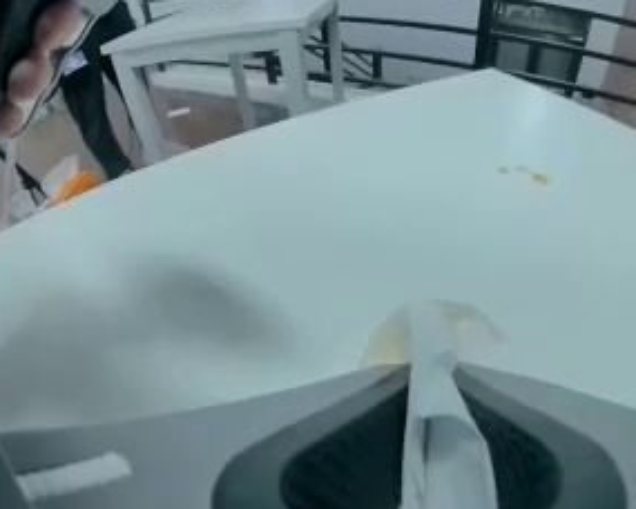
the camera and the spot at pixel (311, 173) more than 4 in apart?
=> Yes.
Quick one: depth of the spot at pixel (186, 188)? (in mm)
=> 253 mm.
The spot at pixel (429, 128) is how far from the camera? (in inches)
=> 10.1 in.
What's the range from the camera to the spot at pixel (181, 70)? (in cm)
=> 276.1 cm.
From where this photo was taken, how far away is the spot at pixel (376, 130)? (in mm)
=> 266 mm.
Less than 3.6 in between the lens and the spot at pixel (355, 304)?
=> No.
